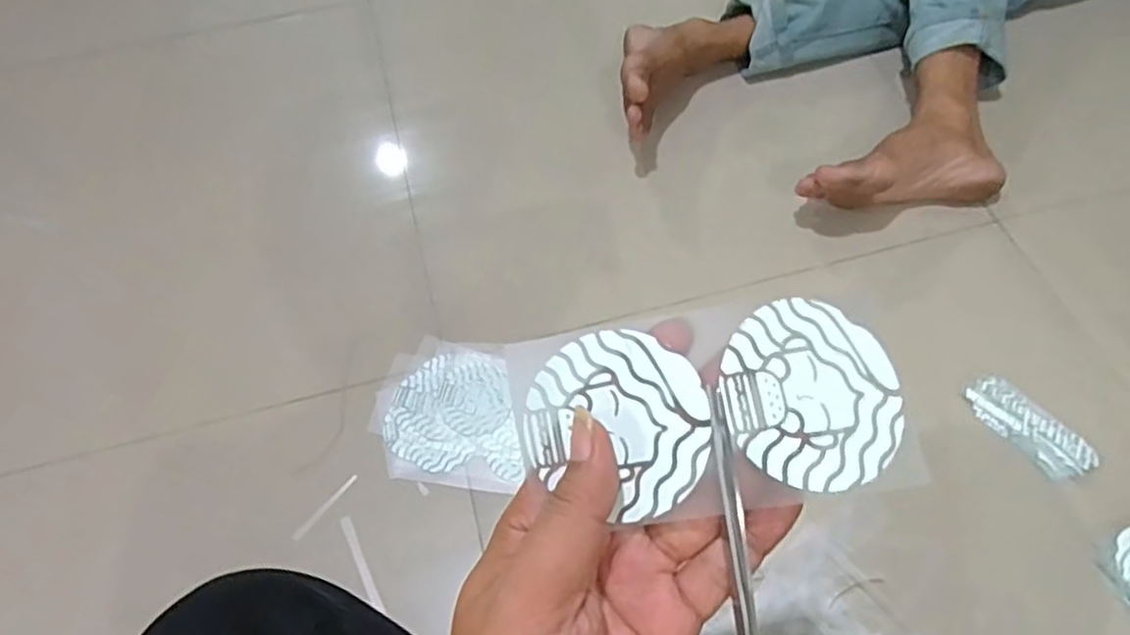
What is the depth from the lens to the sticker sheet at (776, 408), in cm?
25.3
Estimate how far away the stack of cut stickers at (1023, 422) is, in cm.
62.9
